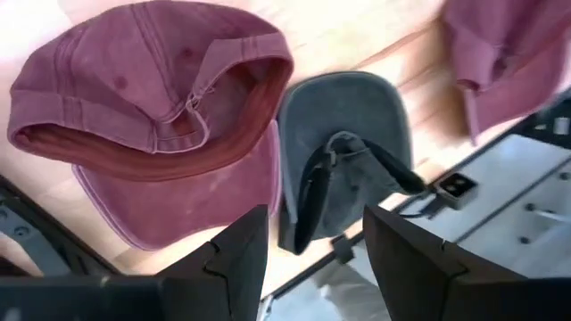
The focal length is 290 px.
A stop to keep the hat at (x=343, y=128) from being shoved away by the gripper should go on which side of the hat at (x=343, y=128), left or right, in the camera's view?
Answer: Right.
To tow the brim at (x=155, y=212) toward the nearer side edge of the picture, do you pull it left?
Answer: Yes.
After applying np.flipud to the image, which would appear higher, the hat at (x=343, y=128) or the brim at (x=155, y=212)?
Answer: The brim.
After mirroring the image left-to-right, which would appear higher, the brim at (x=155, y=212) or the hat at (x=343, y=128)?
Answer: The hat.
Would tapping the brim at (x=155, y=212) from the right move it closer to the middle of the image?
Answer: No.
